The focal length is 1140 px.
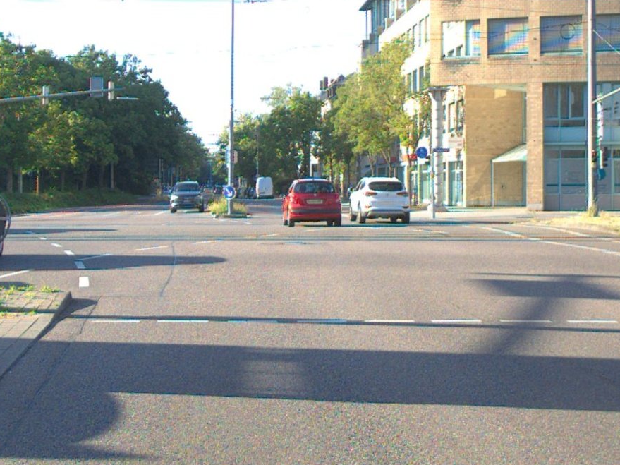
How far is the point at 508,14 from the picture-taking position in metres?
64.0

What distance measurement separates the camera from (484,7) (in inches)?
2533

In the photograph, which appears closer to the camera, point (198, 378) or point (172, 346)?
point (198, 378)

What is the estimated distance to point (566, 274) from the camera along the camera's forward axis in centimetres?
1679

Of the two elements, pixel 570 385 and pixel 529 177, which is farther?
pixel 529 177

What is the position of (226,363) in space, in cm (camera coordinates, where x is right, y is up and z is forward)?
(-67, -99, 912)

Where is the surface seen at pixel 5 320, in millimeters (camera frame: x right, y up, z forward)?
(-3065, -847, 11415)

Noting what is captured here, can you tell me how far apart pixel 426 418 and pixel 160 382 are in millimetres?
2065

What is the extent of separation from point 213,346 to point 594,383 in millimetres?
3216

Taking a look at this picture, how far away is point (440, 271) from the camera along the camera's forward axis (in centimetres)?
1703

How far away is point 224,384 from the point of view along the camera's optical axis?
26.8ft

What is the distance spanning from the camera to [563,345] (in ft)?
33.6

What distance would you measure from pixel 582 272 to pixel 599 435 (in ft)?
35.4

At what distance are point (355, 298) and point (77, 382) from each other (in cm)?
564

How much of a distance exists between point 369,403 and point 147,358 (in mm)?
2279

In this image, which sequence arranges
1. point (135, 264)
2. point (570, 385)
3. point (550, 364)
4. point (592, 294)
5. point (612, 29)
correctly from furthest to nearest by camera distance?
1. point (612, 29)
2. point (135, 264)
3. point (592, 294)
4. point (550, 364)
5. point (570, 385)

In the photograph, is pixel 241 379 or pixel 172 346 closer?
pixel 241 379

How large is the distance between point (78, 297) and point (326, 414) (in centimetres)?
707

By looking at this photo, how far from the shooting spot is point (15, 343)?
32.6 feet

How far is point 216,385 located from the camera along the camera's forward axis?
8124 mm

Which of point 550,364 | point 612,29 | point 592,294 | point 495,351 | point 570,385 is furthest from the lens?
point 612,29

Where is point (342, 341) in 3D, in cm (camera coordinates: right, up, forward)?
(29, -93, 1035)

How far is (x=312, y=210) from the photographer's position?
34.8 m
